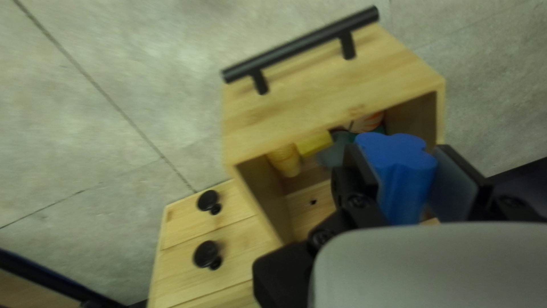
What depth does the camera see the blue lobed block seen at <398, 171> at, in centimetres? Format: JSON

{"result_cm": 14.7}

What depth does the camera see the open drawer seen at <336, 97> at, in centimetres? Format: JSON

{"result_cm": 21.6}

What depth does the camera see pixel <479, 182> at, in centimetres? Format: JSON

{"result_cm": 12.0}

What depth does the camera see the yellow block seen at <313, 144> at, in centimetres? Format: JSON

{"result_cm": 34.0}

